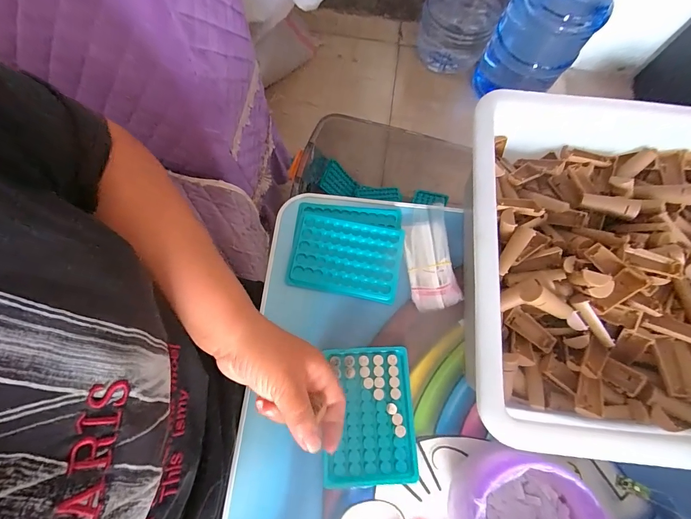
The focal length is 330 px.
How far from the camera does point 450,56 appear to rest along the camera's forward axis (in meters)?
1.141

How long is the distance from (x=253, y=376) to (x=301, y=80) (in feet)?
3.588

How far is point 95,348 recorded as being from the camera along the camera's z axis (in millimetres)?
190

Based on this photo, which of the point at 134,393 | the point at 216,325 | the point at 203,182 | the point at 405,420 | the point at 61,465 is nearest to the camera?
the point at 61,465

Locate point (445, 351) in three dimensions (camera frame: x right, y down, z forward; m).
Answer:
(0.115, 0.106, 0.379)

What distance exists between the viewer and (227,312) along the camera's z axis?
0.886 ft

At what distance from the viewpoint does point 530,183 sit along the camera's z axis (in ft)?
1.190

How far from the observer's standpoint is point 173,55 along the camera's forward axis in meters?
0.384

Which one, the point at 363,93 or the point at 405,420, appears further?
the point at 363,93

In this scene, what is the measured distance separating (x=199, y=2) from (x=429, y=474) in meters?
0.586

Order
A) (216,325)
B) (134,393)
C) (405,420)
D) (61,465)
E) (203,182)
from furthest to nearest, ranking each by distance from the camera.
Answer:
1. (203,182)
2. (405,420)
3. (216,325)
4. (134,393)
5. (61,465)

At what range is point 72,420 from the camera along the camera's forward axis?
179mm

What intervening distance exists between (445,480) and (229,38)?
0.629 metres

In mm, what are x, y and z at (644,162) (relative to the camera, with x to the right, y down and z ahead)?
(327, -106, 361)

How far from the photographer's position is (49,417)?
173 millimetres

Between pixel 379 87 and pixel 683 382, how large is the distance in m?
1.141

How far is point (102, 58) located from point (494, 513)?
2.066ft

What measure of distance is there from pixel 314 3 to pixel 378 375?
2.631 feet

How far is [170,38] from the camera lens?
36.6 centimetres

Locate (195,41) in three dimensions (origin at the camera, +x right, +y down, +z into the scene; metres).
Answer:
(-0.181, -0.264, 0.400)

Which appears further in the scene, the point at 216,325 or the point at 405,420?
the point at 405,420

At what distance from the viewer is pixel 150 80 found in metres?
0.403

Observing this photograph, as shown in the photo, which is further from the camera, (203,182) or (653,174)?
(203,182)
